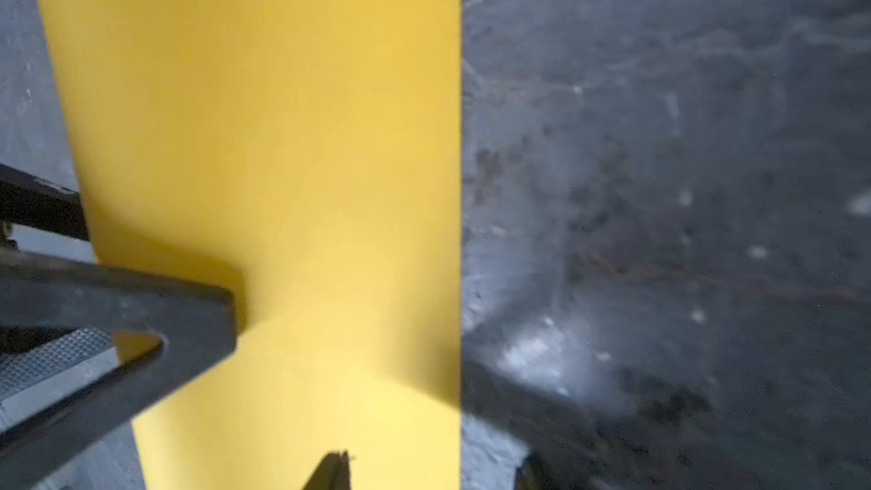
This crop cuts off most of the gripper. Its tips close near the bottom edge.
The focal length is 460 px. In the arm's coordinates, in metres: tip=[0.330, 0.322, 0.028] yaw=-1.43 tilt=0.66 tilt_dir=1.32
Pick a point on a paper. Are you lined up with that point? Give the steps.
Paper: pixel (266, 124)
Going straight down, the gripper lands at: (460, 438)
Error right in the picture ~ -0.042 m
Error up in the picture ~ 0.067 m
Picture right, in the arm's axes = (cos(yaw), sin(yaw)) = (cos(-1.43), sin(-1.43)) = (0.140, -0.990)
Picture up, in the arm's axes = (-sin(yaw), cos(yaw)) = (0.990, 0.140)
Move = error right * picture right + error up * picture up = -0.042 * (0.140, -0.990) + 0.067 * (0.990, 0.140) = (0.060, 0.051) m
New position = tip + move = (0.330, 0.322) + (0.060, 0.051) = (0.390, 0.373) m
Length of the move = sqrt(0.060**2 + 0.051**2) = 0.079 m
Lined up (within 0.02 m)? 0.079 >= 0.02, so no
